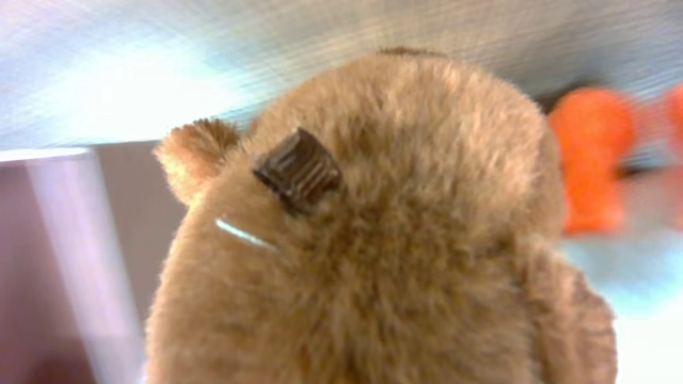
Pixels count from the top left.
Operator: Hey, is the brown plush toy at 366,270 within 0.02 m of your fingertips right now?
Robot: no
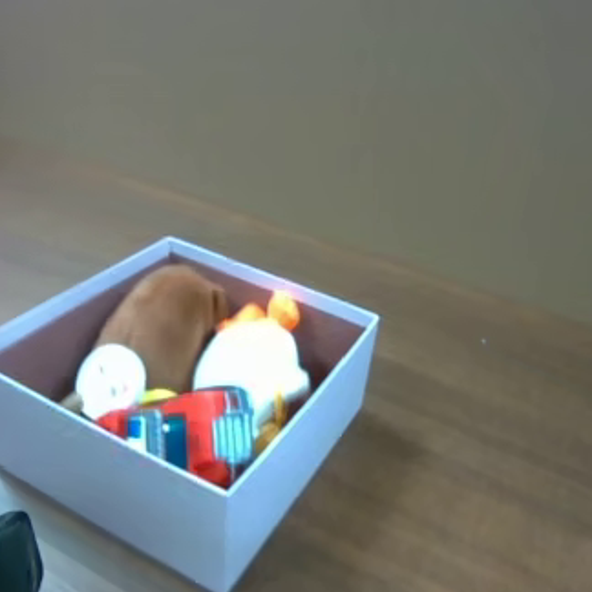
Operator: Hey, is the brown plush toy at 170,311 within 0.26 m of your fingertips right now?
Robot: no
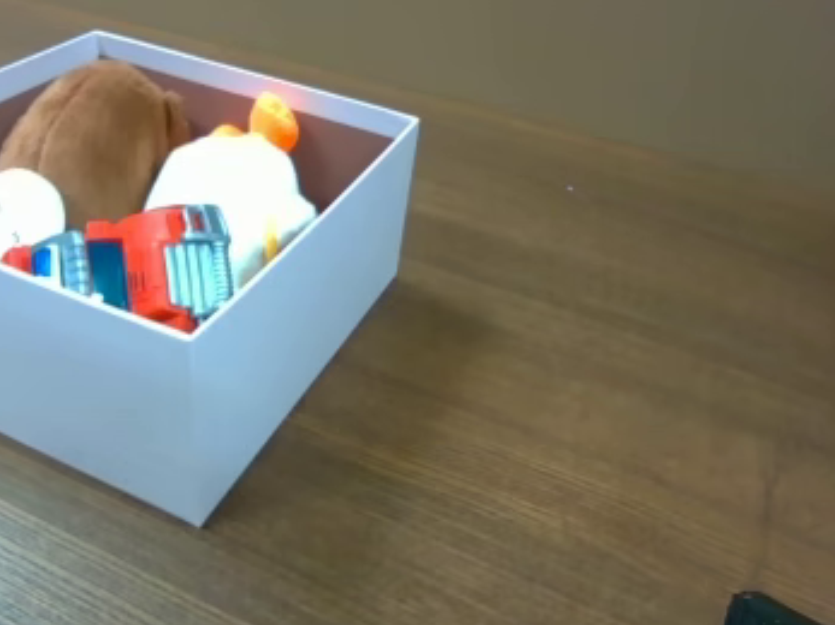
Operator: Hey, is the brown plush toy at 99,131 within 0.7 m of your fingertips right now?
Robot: yes
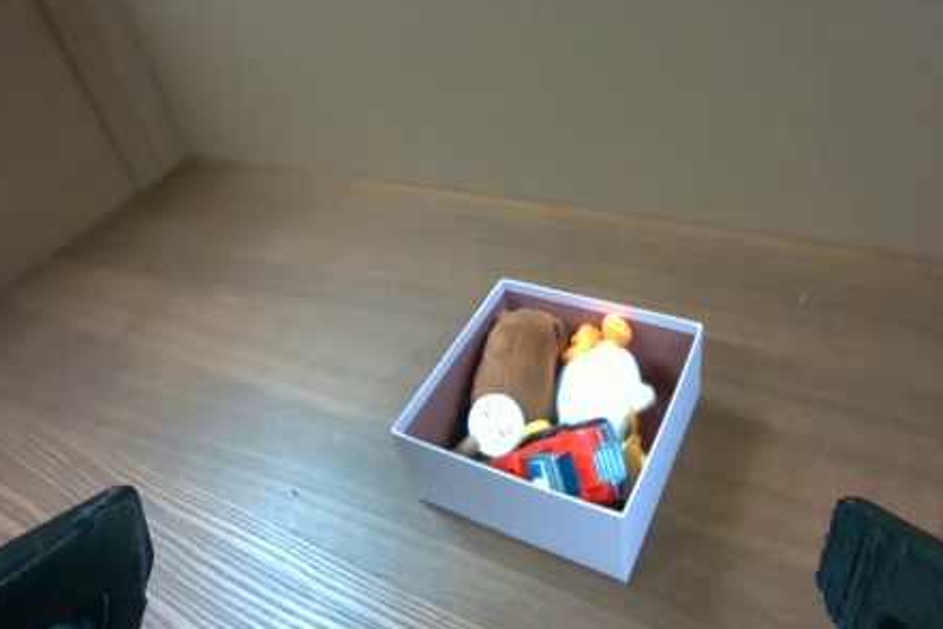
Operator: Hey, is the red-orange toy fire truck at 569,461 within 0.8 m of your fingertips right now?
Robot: yes
